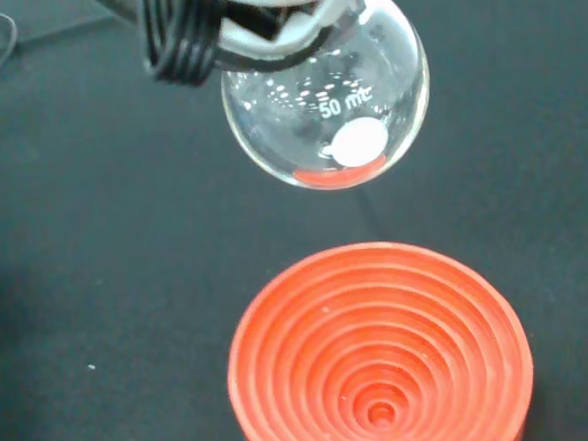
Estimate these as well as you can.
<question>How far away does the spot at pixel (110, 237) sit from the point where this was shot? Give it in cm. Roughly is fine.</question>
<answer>~35 cm</answer>
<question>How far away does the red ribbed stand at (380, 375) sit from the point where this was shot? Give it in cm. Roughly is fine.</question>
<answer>~25 cm</answer>
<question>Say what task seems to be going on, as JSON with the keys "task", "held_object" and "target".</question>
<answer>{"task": "placing a flask on a stand, or lifting it off", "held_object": "round glass flask", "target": "red ribbed stand"}</answer>
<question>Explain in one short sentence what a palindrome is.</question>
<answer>A palindrome is a word or phrase that reads the same forwards and backwards.</answer>
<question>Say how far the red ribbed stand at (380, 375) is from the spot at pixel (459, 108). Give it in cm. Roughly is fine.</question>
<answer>~20 cm</answer>
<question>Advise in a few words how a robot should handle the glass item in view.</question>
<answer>Grip gently and keep it upright.</answer>
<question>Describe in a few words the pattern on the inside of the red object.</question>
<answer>Concentric circular ridges</answer>
